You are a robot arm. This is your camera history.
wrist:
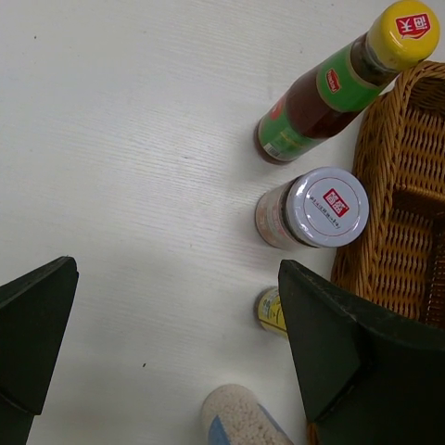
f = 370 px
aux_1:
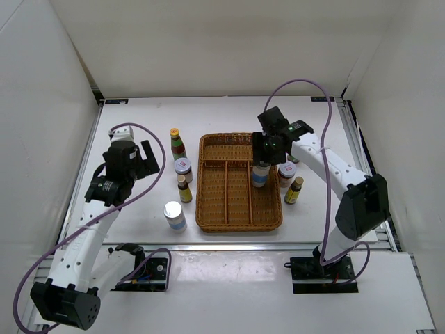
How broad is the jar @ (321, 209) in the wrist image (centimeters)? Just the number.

5.6

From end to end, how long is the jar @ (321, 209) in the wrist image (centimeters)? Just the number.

10.0

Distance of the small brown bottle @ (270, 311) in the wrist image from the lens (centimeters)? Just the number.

31.2

